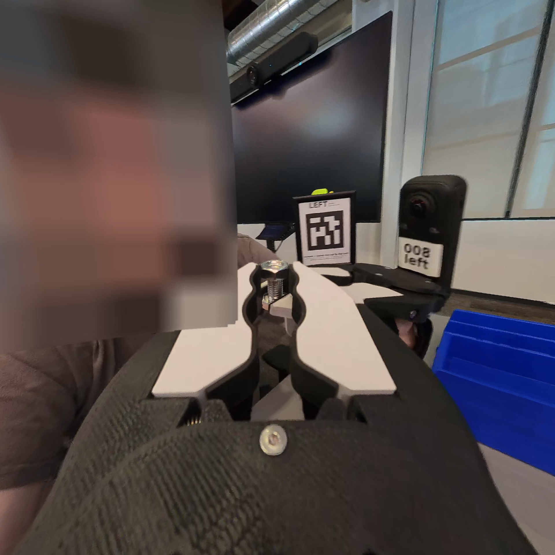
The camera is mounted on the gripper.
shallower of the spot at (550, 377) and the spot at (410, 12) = The spot at (550, 377)
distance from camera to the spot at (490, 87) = 6ft
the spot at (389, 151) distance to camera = 7ft
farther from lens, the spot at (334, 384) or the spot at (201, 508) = The spot at (334, 384)
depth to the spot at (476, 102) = 7ft
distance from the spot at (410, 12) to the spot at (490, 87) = 3ft
